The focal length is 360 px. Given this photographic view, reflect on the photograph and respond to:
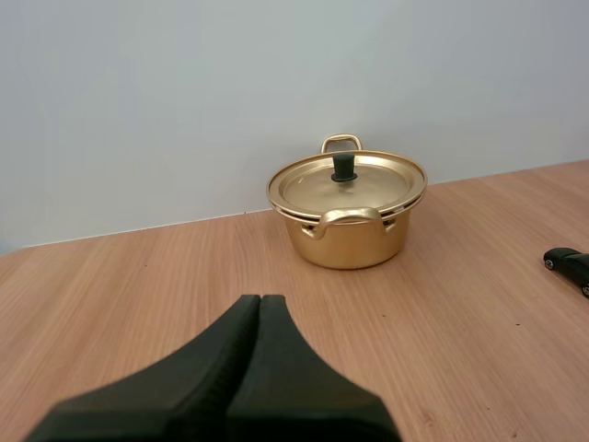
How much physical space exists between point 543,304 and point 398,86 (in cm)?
29.2

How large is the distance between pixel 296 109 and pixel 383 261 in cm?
21.4

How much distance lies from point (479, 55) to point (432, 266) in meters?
0.279

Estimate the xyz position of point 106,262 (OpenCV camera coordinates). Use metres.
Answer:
(-0.234, 0.051, 0.428)

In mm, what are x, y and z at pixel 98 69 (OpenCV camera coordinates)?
(-223, -166, 391)

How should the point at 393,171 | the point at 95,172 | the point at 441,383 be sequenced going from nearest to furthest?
the point at 441,383 → the point at 393,171 → the point at 95,172

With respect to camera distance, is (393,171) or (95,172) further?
(95,172)

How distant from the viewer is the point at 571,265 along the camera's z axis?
0.312m

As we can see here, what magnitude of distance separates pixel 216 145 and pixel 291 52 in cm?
14.2

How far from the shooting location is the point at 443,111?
1.542 ft

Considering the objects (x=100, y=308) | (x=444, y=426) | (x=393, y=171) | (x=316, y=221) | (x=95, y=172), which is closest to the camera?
(x=444, y=426)

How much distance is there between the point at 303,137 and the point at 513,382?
1.116 ft

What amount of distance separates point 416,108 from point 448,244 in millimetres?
188

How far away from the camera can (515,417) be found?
220mm

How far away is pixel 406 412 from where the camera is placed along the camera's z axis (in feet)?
0.757

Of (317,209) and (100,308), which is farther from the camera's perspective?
(100,308)

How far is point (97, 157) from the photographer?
0.438 m

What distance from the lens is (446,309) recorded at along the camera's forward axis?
0.305 metres

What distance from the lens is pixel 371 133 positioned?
18.57 inches

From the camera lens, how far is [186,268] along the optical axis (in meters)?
0.400

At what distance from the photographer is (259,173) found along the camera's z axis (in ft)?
1.567

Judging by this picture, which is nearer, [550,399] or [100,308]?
[550,399]

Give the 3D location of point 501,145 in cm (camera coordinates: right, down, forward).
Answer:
(28.5, -10.7, 50.7)
